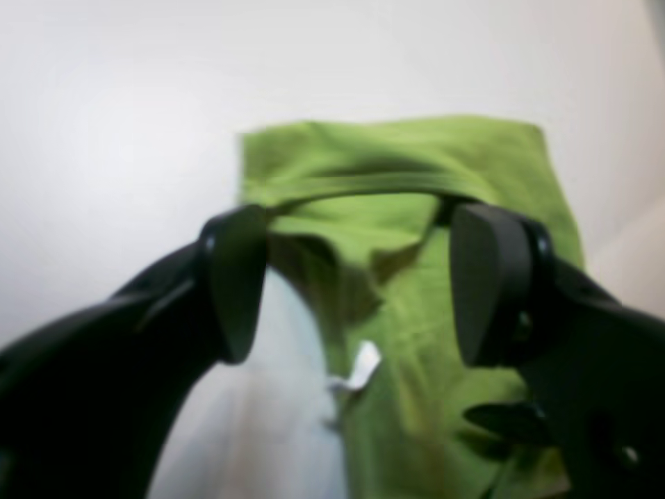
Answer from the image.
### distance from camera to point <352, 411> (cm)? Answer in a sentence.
Point <352, 411> lies at roughly 17.7 cm from the camera.

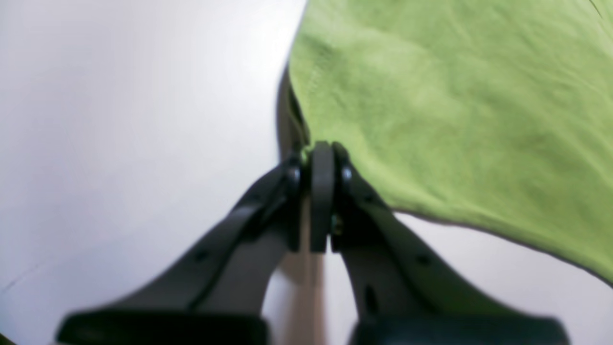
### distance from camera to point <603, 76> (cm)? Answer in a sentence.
Point <603, 76> lies at roughly 18.3 cm from the camera.

